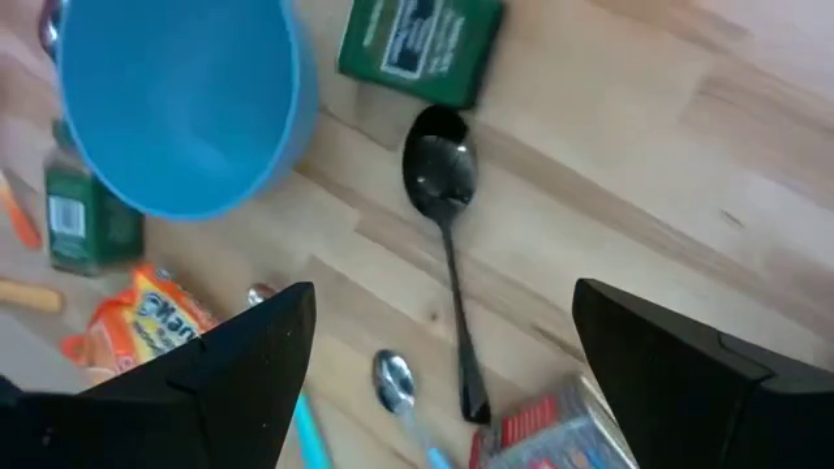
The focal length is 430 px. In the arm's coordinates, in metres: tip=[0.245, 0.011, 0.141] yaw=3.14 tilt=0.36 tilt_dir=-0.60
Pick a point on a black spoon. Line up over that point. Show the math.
Black spoon: at (445, 248)
Going straight down, the gripper lands at: (510, 224)
Error right in the picture ~ -0.040 m
Error up in the picture ~ -0.016 m
Picture right, in the arm's axes = (cos(yaw), sin(yaw)) = (cos(3.14), sin(3.14)) = (-1.000, 0.002)
Picture up, in the arm's axes = (-sin(yaw), cos(yaw)) = (-0.002, -1.000)
Move = error right * picture right + error up * picture up = -0.040 * (-1.000, 0.002) + (-0.016) * (-0.002, -1.000) = (0.040, 0.016) m
Goal = tip + move = (0.245, 0.011) + (0.040, 0.016) = (0.285, 0.027) m
Length of the move = sqrt(0.040**2 + 0.016**2) = 0.043 m
Lined up before moving (within 0.02 m)? 0.043 >= 0.02, so no
